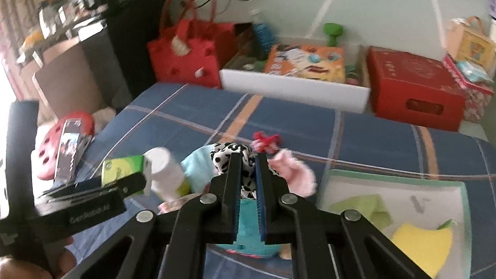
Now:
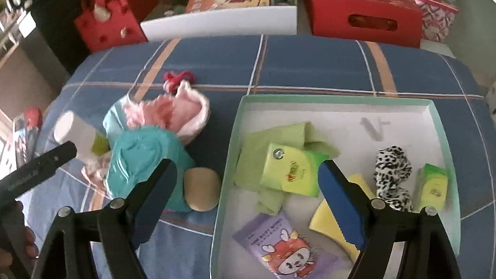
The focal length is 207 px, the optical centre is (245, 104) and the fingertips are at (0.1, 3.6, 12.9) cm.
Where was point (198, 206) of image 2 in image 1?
[286, 256]
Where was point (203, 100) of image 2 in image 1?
[309, 170]
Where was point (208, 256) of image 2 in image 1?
out of view
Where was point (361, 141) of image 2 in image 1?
[409, 213]
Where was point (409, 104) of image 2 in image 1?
[446, 185]
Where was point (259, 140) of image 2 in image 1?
[339, 206]
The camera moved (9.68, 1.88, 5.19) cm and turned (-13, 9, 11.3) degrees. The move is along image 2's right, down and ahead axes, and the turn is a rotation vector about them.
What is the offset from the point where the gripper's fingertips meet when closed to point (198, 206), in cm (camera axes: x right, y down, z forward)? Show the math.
Same point in image 1: (286, 256)
Lens distortion: too large to triangulate
Estimated depth ~ 19.3 cm
Right of the camera ~ -4.9 cm
Down from the camera ~ 10.6 cm
Offset = (right, down, depth) - fingertips = (-4.9, 10.6, 19.3) - (0.1, 3.6, 12.9) = (-5.0, 7.0, 6.4) cm
If I closed now, would that point be between the fingertips? no
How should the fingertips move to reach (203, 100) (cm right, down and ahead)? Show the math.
Same point in image 1: (309, 170)
Lens distortion: too large to triangulate
Estimated depth ~ 22.1 cm
Right of the camera = (x - centre x) * depth / focal length = (203 - 245) * 22.1 / 207 = -4.5 cm
Down from the camera = (y - centre y) * depth / focal length = (100 - 104) * 22.1 / 207 = -0.4 cm
Offset = (right, down, depth) - fingertips = (-4.5, -0.4, 22.1) - (0.1, 3.6, 12.9) = (-4.6, -4.0, 9.2) cm
If I closed now, would that point be between the fingertips? no
